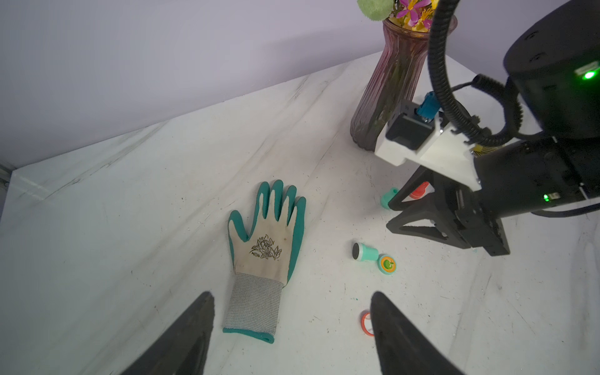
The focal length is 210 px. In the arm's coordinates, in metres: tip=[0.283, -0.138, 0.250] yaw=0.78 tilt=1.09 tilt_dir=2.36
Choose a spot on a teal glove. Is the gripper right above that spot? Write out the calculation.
Teal glove: at (263, 253)
Going straight down, the gripper lands at: (298, 331)
Gap right in the picture ~ -0.055 m
Gap up in the picture ~ 0.097 m
Picture right, in the arm's axes = (cos(yaw), sin(yaw)) = (cos(0.78), sin(0.78)) = (0.711, 0.703)
Picture up, in the arm's axes = (-sin(yaw), cos(yaw)) = (-0.703, 0.711)
Move = gap right * picture right + gap up * picture up = -0.055 * (0.711, 0.703) + 0.097 * (-0.703, 0.711) = (-0.107, 0.030) m
Goal = tip + move = (0.283, -0.138) + (-0.107, 0.030) = (0.176, -0.108) m
Length of the move = sqrt((-0.107)**2 + 0.030**2) = 0.111 m
Lined up (within 0.02 m)? 0.111 >= 0.02, so no
